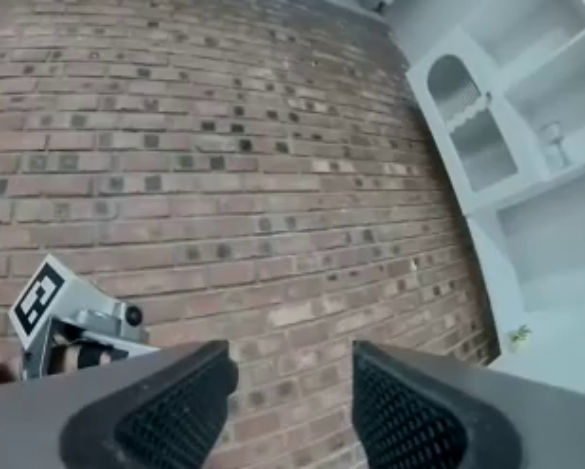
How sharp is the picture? The picture is a bit soft and grainy, without much fine detail.
Tell me the distance between the brick wall at (294, 388) and the surface at (220, 318). Report lengths in cm. Answer in JSON. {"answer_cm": 25.0}
Quick one: depth of the brick wall at (294, 388)? Report lengths in cm. Answer in JSON. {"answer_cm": 66.2}
Please report the distance between the lens and the surface at (42, 61). Report lengths in cm. Answer in JSON. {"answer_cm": 55.9}
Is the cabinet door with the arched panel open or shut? The arched cabinet door looks shut.
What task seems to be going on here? No clear task; the gripper is empty
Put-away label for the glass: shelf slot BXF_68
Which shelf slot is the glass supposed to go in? Slot BXF_68
